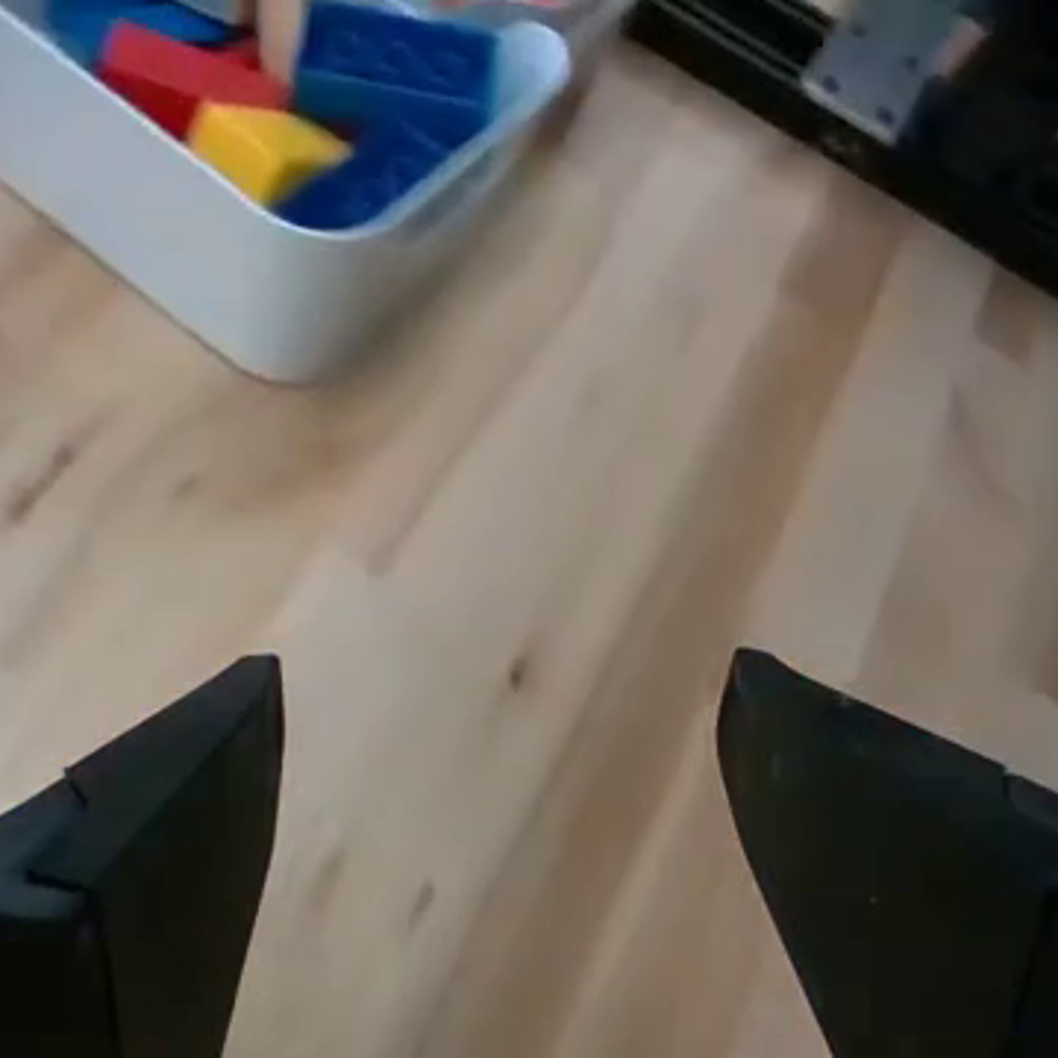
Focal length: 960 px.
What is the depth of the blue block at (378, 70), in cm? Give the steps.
Real size ≈ 6.4 cm
Edges: (296, 60), (492, 84)
Size in the image = √((492 − 296)² + (84 − 60)²) = 197 px
Depth = focal length × real size ÷ size in the image = 960 × 6.4 ÷ 197 = 31.2 cm
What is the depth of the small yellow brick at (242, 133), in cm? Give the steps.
Real size ≈ 3.5 cm
Edges: (201, 106), (306, 176)
Size in the image = √((306 − 201)² + (176 − 106)²) = 126 px
Depth = focal length × real size ÷ size in the image = 960 × 3.5 ÷ 126 = 26.7 cm
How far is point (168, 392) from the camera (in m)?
0.31
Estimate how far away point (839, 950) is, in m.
0.08
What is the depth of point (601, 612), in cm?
31.4
